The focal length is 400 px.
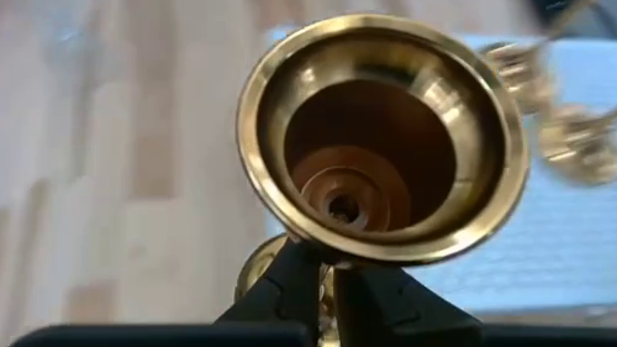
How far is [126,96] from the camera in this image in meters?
0.417

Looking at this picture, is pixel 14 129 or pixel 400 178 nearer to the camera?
pixel 400 178

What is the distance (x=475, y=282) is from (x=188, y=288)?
0.229m

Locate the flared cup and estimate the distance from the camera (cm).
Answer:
[384, 136], 10.3 cm

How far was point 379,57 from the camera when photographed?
0.305 ft

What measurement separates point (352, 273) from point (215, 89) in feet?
1.294

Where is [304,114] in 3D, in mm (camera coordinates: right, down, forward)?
(-1, -14, 96)

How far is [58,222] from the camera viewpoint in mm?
348

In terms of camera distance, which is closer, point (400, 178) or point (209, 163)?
point (400, 178)

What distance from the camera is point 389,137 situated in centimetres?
10.3

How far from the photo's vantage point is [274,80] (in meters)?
0.083

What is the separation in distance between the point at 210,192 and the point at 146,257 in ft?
0.273

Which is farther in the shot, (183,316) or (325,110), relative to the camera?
(183,316)

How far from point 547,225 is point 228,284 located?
247 millimetres

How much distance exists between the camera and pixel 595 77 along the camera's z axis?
34.0 cm

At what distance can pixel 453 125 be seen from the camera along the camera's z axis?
9.1 cm

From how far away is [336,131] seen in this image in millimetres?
104

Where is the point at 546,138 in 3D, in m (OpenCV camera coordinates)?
(0.169, -0.025, 0.296)
